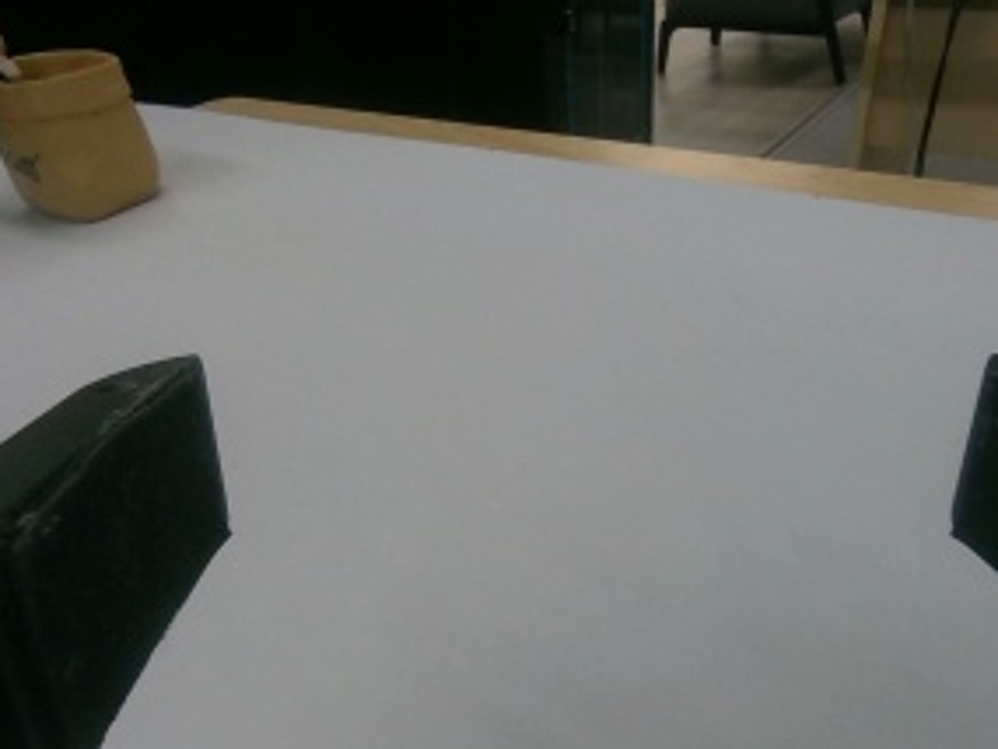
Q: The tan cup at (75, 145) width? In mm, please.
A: Approximately 73 millimetres.
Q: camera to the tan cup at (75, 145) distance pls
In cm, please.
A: The depth is 40.6 centimetres.
